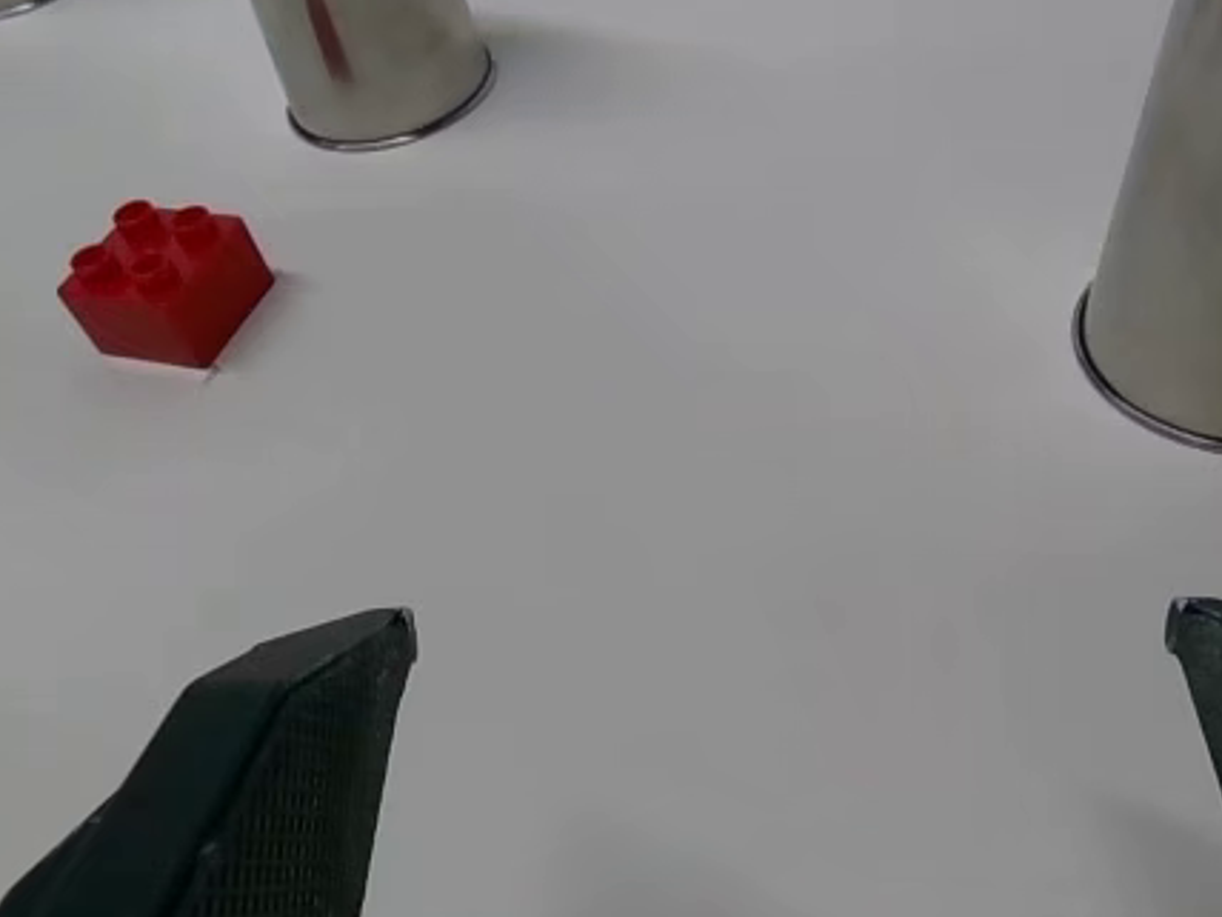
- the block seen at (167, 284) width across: 3.5 cm
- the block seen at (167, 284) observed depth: 22.9 cm
